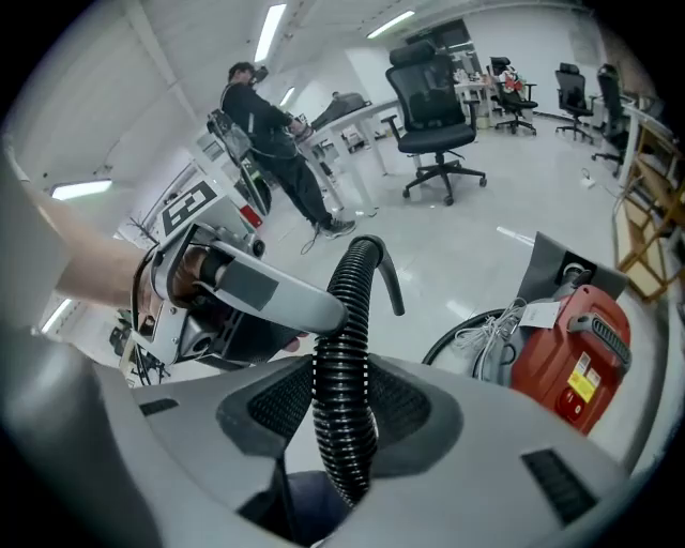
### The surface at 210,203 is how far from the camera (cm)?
It's about 9.4 cm away.

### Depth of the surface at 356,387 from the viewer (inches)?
3.1 in, roughly.

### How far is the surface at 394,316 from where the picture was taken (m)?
0.723 m, roughly.

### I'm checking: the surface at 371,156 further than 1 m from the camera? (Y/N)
Y.

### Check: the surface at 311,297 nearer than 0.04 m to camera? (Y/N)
N.

